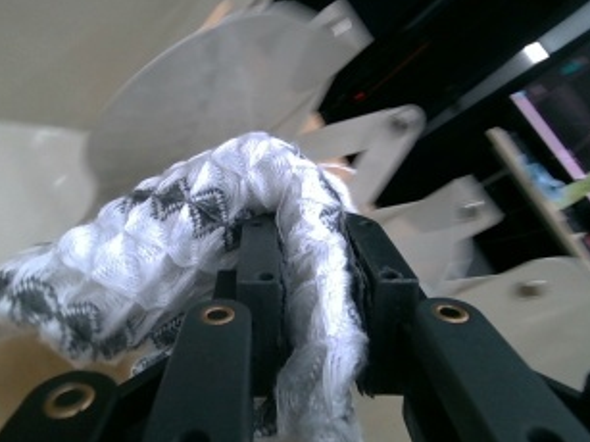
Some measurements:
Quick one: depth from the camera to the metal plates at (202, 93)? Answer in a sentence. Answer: In camera coordinates, the metal plates at (202, 93) have a depth of 122 mm.
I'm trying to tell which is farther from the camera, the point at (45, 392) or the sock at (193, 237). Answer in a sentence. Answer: For the point at (45, 392) versus the sock at (193, 237), the deeper object is the sock at (193, 237).
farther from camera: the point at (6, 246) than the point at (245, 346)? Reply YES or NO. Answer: YES.
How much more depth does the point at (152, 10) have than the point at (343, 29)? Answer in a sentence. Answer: With the point at (343, 29) set to zero depth, the point at (152, 10) sits at 26 mm.
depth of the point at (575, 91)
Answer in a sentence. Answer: The point at (575, 91) is at a depth of 1608 mm.
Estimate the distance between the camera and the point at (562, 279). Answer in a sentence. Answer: Seen from the camera, the point at (562, 279) lies at a depth of 166 mm.
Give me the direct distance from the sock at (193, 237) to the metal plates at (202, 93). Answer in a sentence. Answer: The straight-line distance between the sock at (193, 237) and the metal plates at (202, 93) is 50 mm.
